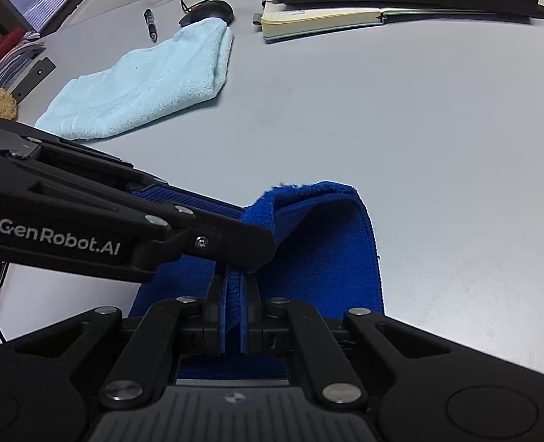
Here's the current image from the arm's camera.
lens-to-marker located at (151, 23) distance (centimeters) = 55
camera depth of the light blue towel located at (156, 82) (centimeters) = 42
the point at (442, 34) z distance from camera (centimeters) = 33
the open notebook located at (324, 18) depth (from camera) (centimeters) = 37
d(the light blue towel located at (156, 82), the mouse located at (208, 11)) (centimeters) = 15
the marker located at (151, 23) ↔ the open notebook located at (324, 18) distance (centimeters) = 34
